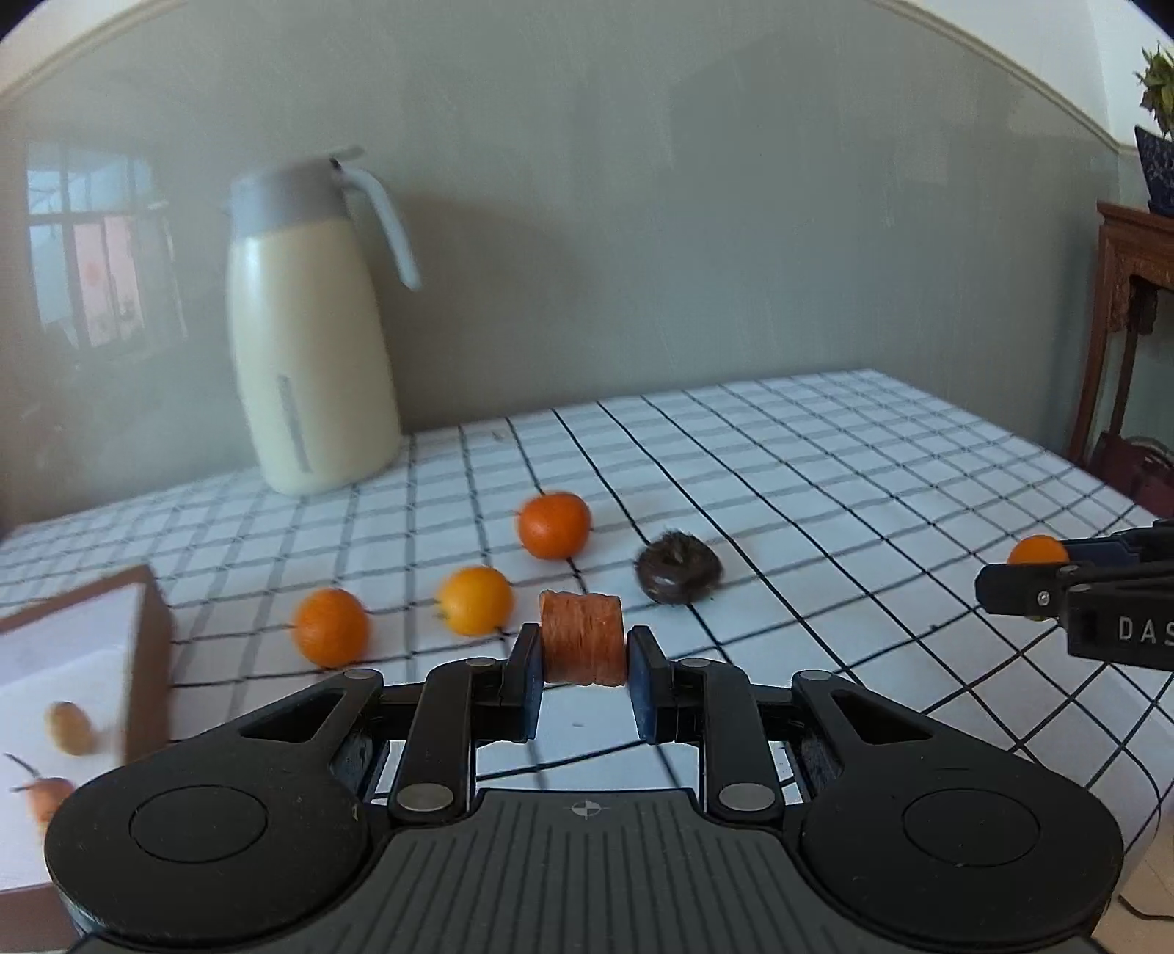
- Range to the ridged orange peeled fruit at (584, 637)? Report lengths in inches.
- The depth is 5.6 inches.
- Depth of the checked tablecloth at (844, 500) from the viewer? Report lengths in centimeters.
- That's 36.3 centimeters.
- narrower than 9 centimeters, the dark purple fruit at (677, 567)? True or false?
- true
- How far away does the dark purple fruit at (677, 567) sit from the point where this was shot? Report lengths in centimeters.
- I'd say 27.2 centimeters.
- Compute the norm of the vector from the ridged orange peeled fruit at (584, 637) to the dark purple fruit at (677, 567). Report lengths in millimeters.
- roughly 138 millimeters
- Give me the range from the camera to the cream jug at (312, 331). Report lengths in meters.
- The cream jug at (312, 331) sits about 0.364 meters away.
